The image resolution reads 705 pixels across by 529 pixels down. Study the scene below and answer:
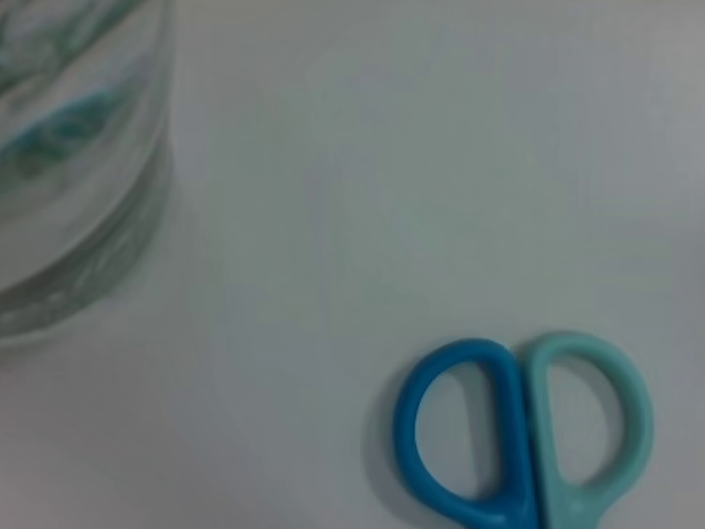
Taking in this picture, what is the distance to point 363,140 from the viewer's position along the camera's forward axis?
340mm

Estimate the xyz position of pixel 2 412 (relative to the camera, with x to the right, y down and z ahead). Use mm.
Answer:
(-109, 46, 309)

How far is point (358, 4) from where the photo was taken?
348 millimetres

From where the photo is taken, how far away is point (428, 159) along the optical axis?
342 mm

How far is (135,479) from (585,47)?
8.57 inches

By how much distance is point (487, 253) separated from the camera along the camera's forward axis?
13.37 inches

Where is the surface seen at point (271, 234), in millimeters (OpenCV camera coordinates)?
(-27, -10, 327)

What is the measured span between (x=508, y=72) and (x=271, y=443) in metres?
0.15

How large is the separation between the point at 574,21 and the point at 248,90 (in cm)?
12.2

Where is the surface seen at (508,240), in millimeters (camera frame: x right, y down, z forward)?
(54, -8, 343)

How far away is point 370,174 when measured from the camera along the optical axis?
33.8cm

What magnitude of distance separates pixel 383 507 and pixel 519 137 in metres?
0.14

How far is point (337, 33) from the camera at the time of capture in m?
0.34

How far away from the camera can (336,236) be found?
329mm

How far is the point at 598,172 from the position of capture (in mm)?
354

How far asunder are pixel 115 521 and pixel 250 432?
0.162ft

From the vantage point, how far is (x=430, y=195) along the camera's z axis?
34.0cm

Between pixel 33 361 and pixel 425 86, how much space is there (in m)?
0.16
